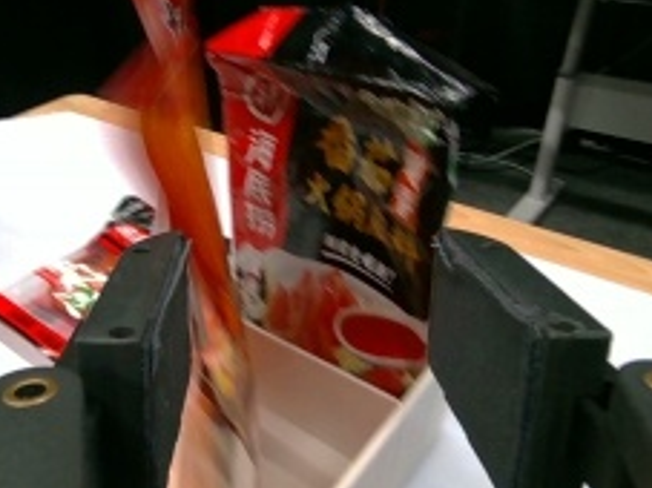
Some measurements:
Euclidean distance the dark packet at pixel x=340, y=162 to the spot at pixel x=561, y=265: 29.0 centimeters
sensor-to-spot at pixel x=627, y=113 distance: 167.2 centimeters
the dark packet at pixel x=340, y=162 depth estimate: 27.8 centimeters
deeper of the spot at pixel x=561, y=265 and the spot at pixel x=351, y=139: The spot at pixel x=561, y=265
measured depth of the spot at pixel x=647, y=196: 194.5 centimeters
